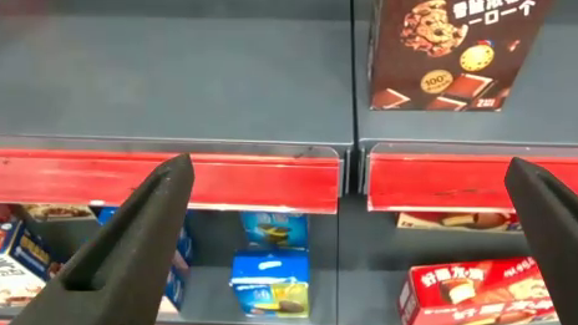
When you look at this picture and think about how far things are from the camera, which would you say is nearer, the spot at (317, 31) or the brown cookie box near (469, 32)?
The brown cookie box near (469, 32)
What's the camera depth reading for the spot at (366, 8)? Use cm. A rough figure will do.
Roughly 34 cm
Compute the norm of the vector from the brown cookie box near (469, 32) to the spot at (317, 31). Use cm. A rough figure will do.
Roughly 14 cm
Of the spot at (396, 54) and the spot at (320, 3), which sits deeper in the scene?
The spot at (320, 3)
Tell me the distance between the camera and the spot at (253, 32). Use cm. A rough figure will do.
Roughly 33 cm
